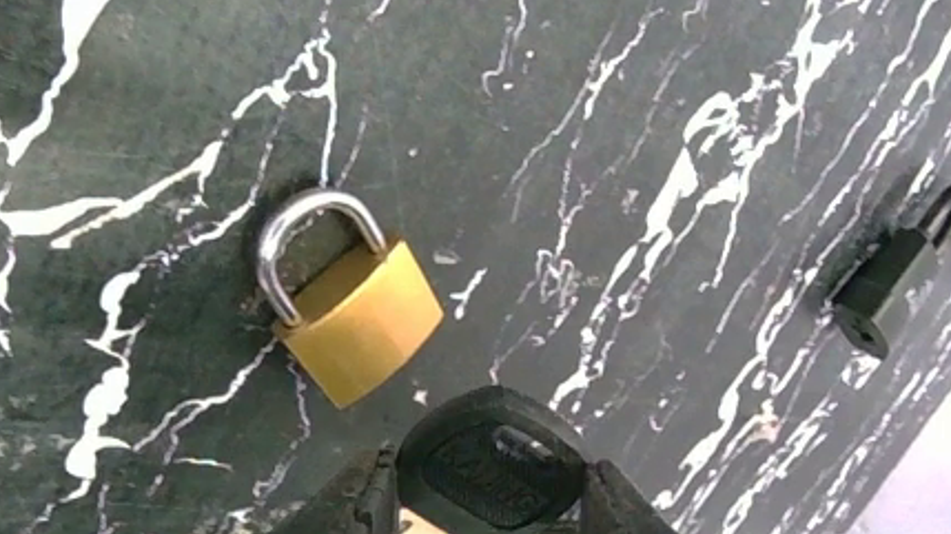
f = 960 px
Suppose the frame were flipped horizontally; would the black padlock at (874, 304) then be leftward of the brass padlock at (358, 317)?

Yes.

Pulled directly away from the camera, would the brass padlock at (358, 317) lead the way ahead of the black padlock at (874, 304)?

No.

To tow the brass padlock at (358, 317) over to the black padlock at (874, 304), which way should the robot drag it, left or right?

Right.

